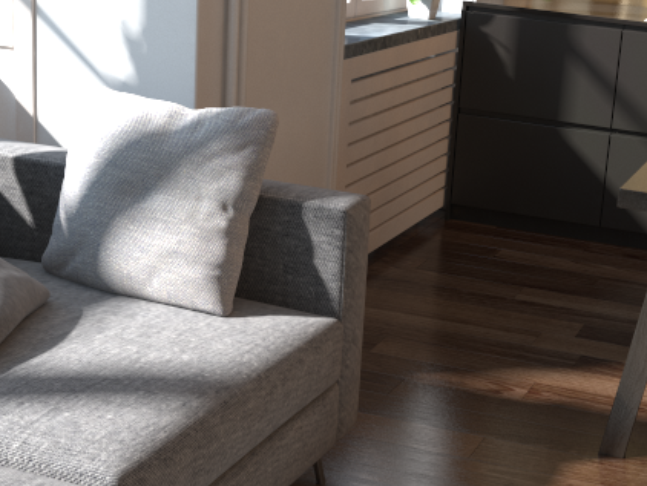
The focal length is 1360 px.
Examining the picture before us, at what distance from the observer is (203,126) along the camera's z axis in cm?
297

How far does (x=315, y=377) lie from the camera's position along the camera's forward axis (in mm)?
2855

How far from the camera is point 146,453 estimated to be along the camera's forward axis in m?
2.27

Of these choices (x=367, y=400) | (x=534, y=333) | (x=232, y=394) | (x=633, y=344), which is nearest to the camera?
(x=232, y=394)

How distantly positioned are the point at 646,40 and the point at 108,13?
2370 millimetres

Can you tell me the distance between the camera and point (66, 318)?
2779 millimetres

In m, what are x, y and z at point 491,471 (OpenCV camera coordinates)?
(0.40, 0.55, 3.20)

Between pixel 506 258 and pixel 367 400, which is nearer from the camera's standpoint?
pixel 367 400

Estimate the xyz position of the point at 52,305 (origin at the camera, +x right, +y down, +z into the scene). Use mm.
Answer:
(-543, 130, 2850)

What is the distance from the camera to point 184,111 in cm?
303

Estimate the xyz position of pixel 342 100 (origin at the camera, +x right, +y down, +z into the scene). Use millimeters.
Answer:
(65, -450, 4351)

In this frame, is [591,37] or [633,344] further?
[591,37]

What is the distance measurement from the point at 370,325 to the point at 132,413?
6.22 ft

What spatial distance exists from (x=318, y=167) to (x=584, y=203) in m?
1.48

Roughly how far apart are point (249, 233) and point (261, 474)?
60cm

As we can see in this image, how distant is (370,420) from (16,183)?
103 cm

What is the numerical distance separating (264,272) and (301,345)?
28cm

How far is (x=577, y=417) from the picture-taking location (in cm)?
355

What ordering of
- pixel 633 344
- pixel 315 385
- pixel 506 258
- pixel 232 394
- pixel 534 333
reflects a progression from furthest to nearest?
pixel 506 258, pixel 534 333, pixel 633 344, pixel 315 385, pixel 232 394

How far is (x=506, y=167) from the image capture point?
542cm

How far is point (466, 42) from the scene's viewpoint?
17.6 ft

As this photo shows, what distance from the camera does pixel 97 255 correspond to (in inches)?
116

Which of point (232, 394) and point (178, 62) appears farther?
point (178, 62)
